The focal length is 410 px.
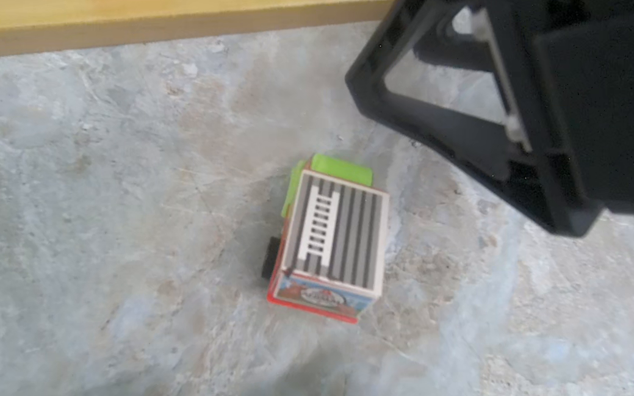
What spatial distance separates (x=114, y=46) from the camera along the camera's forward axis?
16.1 cm

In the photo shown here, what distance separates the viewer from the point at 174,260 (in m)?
0.132

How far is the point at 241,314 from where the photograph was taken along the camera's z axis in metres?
0.130

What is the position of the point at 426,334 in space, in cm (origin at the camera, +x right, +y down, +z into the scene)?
(3.7, 4.3, 14.0)

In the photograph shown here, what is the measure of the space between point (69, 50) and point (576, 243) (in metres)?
0.214

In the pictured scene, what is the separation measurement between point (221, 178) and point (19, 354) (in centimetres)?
7.5

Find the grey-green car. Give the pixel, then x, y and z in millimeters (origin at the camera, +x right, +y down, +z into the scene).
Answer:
(334, 241), at (4, 11, 106)

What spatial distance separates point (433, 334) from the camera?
14.1 centimetres

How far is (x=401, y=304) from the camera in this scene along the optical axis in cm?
14.3

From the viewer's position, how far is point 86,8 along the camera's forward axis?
0.151 metres

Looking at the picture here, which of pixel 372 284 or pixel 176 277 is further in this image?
pixel 176 277

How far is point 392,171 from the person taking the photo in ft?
0.542

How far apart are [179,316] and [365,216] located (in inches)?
2.52

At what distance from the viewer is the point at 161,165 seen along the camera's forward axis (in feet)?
0.473

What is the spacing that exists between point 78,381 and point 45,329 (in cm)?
1.7

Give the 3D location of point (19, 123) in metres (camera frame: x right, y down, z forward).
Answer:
(-0.103, -0.024, 0.139)

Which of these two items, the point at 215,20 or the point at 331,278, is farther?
the point at 215,20
